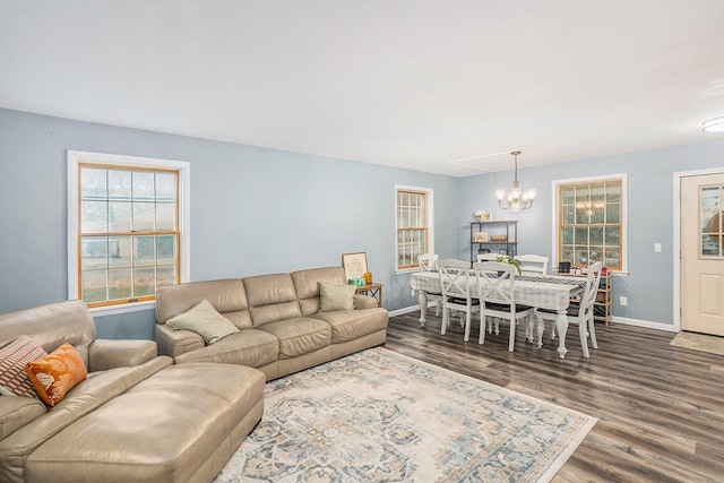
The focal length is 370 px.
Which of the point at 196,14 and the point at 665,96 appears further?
the point at 665,96

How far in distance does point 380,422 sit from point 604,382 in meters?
2.16

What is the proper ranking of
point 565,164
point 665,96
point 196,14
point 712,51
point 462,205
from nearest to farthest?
point 196,14
point 712,51
point 665,96
point 565,164
point 462,205

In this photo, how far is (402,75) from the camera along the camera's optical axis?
252cm

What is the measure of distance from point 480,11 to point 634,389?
131 inches

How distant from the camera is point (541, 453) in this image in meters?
2.34

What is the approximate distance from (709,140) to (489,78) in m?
3.96

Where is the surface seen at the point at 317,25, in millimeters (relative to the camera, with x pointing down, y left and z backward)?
(-1113, 230, -1905)

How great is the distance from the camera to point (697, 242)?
15.7ft

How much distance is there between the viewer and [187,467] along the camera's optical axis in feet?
5.83

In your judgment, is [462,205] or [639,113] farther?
[462,205]

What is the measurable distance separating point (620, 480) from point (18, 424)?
3225 millimetres

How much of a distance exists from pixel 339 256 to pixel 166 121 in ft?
9.23

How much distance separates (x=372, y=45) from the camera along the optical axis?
2.11 meters

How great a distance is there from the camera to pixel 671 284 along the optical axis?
4969 millimetres

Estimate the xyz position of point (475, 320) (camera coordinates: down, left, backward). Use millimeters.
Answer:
(1218, -1748, -5688)

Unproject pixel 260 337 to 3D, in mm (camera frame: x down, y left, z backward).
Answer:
(886, 932, -3406)

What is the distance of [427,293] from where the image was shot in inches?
219

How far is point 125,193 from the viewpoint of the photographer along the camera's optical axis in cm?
379

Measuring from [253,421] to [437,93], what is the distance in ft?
9.03

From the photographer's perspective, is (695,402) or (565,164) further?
(565,164)

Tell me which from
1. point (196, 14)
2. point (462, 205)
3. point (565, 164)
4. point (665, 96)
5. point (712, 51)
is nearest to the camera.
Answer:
point (196, 14)

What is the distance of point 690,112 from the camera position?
340 cm
